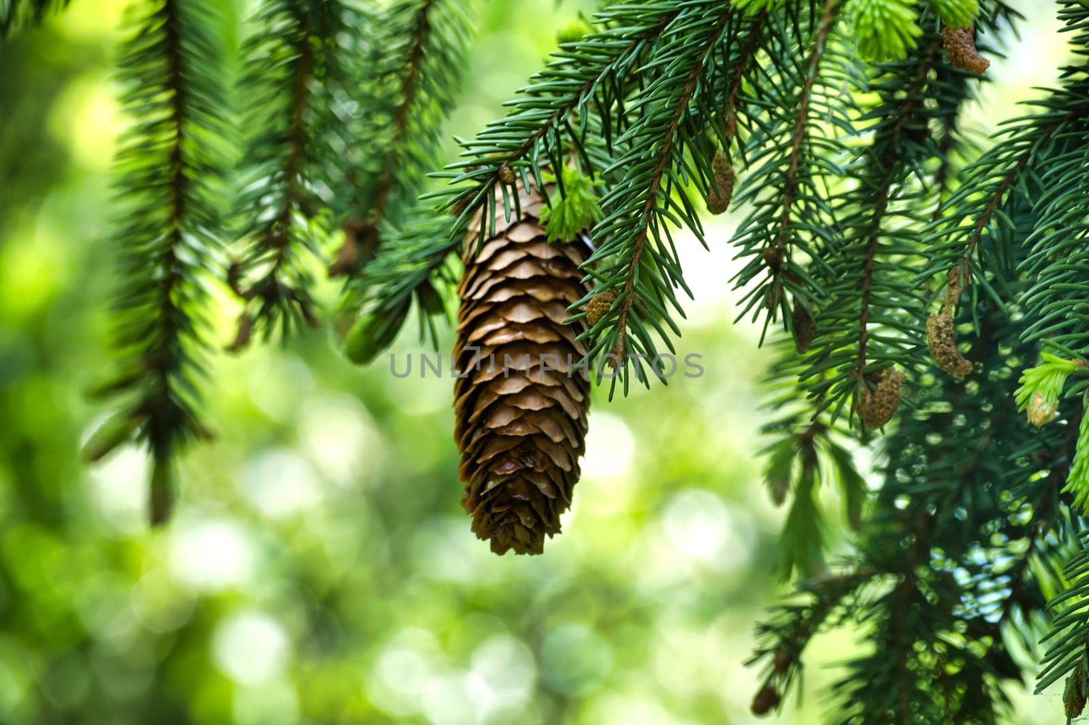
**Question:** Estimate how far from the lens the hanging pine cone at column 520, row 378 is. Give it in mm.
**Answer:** Approximately 350 millimeters.

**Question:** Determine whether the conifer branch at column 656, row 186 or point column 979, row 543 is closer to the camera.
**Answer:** The conifer branch at column 656, row 186.

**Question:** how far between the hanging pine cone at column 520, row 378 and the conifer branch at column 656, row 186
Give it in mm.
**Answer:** Approximately 80 millimeters.

